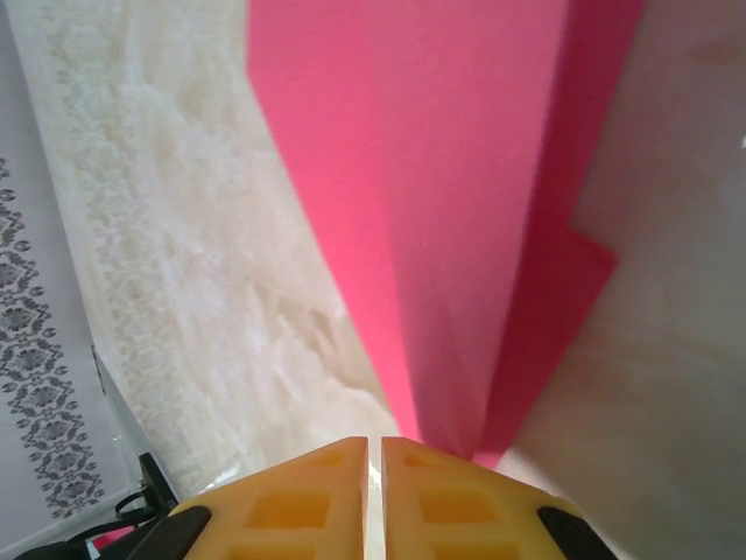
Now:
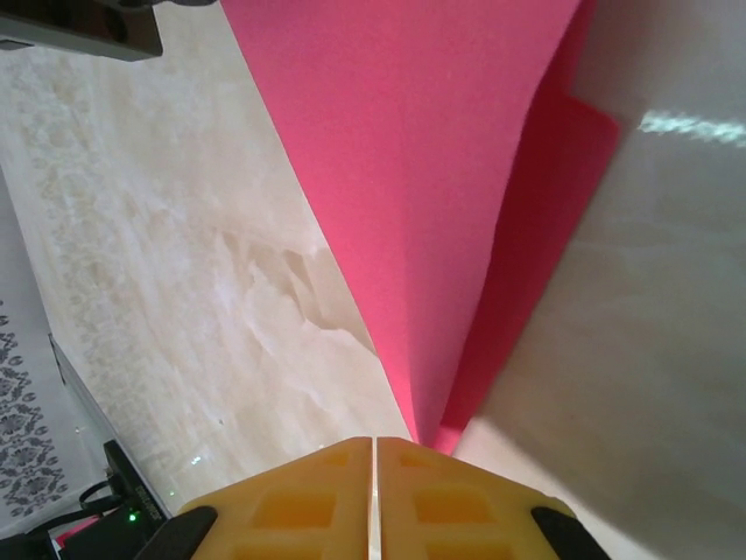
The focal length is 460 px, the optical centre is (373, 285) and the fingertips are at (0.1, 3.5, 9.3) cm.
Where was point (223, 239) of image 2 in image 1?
[254, 290]
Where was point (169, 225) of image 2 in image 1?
[205, 269]
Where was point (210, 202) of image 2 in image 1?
[243, 254]
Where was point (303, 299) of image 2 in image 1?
[328, 356]
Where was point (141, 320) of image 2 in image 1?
[177, 348]
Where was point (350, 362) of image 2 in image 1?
[369, 420]
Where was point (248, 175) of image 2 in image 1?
[280, 237]
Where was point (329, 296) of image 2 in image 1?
[352, 358]
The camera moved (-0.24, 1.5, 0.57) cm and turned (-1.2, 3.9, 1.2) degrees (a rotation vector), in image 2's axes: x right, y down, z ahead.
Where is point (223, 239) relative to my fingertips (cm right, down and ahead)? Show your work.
Match in image 1: (254, 290)
Lens distortion: small
With the camera's turn undone = (254, 290) rotated by (1.2, -3.9, -1.2) degrees = (220, 283)
Parallax in y = 283 - 239 = 44 px
Pixels from centre = 283 - 285 = -2 px
Depth = (focal length * move down - pixels from centre * move ahead) / parallax = (460 * 1.5 - (-2) * 0.57) / 44 = (690 - (-1.14)) / 44 = 691.14 / 44 = 15.7 cm
Right of the camera = (x - centre x) * depth / focal length = (223 - 373) * 15.7 / 460 = -5.1 cm
Down from the camera = (y - centre y) * depth / focal length = (239 - 285) * 15.7 / 460 = -1.6 cm
Offset = (right, down, depth) - fingertips = (-5.1, -1.6, 15.7) - (0.1, 3.5, 9.3) = (-5.2, -5.1, 6.4) cm
Between the fingers? no
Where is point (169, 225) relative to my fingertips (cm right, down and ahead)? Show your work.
Match in image 1: (205, 269)
Lens distortion: small
With the camera's turn undone = (205, 269) rotated by (1.2, -3.9, -1.2) degrees = (168, 263)
Parallax in y = 263 - 225 = 38 px
Pixels from centre = 263 - 285 = -22 px
Depth = (focal length * move down - pixels from centre * move ahead) / parallax = (460 * 1.5 - (-22) * 0.57) / 38 = (690 - (-12.54)) / 38 = 702.54 / 38 = 18.5 cm
Right of the camera = (x - centre x) * depth / focal length = (169 - 373) * 18.5 / 460 = -8.2 cm
Down from the camera = (y - centre y) * depth / focal length = (225 - 285) * 18.5 / 460 = -2.4 cm
Offset = (right, down, depth) - fingertips = (-8.2, -2.4, 18.5) - (0.1, 3.5, 9.3) = (-8.3, -5.9, 9.2) cm
Between the fingers? no
